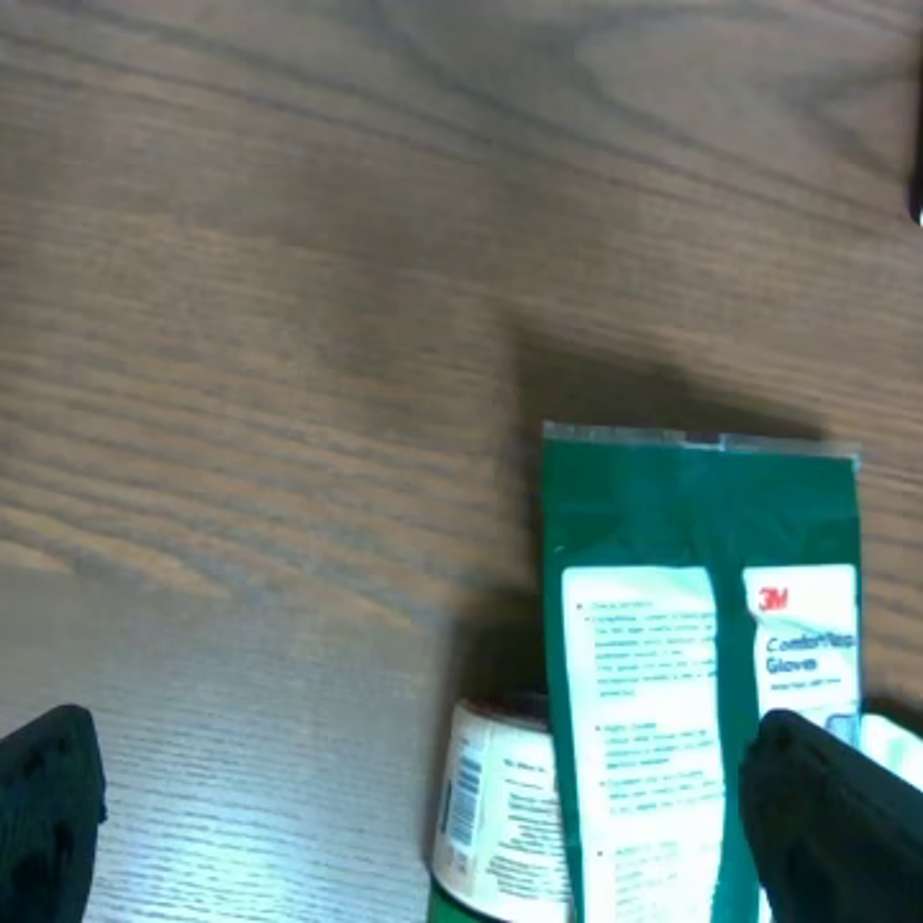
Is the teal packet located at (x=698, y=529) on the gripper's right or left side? right
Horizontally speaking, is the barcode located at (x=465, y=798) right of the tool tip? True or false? true
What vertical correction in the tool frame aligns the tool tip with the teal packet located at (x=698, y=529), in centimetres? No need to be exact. down 6 centimetres
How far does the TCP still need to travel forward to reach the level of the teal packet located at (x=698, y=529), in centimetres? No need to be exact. ~14 centimetres
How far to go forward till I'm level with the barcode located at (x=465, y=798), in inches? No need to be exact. ~5 inches
